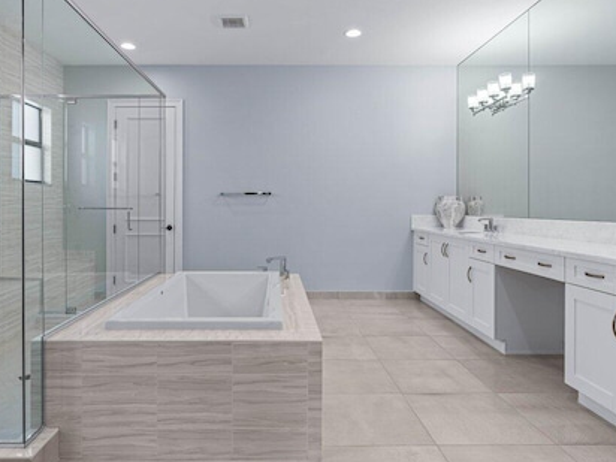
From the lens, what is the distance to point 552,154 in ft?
11.6

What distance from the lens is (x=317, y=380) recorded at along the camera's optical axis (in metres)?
1.94

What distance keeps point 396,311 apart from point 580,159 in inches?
85.4

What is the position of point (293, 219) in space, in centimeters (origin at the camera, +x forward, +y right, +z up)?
(512, -17, 14)

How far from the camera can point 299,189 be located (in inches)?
201

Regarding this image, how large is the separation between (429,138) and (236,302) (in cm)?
291

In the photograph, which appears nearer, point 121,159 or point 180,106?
point 121,159

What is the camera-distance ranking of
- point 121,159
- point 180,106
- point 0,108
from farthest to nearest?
point 180,106, point 121,159, point 0,108

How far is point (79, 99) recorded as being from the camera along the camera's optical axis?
227 centimetres

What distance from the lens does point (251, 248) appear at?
5.11 m

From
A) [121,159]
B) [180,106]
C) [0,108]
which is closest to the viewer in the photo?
[0,108]

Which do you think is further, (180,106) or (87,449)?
(180,106)

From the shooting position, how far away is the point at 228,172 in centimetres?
504

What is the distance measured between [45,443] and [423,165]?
4391 mm

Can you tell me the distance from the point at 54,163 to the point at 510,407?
259cm

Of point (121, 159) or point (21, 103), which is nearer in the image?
point (21, 103)

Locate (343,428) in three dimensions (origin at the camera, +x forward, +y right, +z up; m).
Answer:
(2.27, 0.16, -0.92)

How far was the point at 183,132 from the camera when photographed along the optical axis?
497cm

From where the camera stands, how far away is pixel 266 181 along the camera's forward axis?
16.7ft

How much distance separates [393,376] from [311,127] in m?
2.95

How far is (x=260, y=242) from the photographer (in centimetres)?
511

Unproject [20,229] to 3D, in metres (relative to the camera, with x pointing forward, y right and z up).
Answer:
(1.78, -1.13, 0.01)

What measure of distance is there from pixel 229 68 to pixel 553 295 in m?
3.73
